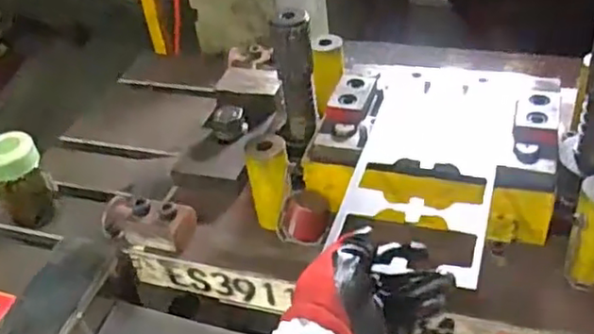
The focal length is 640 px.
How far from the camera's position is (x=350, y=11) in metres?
2.25

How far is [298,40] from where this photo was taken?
0.63 meters

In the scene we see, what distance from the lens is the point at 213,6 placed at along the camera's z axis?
3.797ft

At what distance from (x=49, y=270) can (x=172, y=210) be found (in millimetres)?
136

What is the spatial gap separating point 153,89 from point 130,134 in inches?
4.07

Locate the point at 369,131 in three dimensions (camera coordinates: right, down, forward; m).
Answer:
(0.071, -0.035, 0.621)

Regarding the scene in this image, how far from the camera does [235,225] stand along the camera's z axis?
2.144 feet

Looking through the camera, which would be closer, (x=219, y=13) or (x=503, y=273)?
(x=503, y=273)

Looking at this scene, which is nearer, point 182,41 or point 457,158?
point 457,158

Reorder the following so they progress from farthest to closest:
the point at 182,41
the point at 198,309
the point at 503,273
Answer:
the point at 182,41 → the point at 198,309 → the point at 503,273

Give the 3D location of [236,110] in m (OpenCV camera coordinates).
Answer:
(-0.071, -0.066, 0.750)

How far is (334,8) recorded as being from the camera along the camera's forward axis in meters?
2.19

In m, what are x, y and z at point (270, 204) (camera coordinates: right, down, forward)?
(-0.026, 0.036, 0.618)

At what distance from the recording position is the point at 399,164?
58.5 cm

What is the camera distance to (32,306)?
607 mm

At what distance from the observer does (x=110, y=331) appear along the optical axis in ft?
2.08

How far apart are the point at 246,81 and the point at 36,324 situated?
14.88 inches

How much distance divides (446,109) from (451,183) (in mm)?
83

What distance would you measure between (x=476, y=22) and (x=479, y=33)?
2.07 inches

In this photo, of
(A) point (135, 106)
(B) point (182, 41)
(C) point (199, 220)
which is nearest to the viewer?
(C) point (199, 220)

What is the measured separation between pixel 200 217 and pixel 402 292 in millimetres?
293

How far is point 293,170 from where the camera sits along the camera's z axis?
616 millimetres

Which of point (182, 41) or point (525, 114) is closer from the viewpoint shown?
point (525, 114)
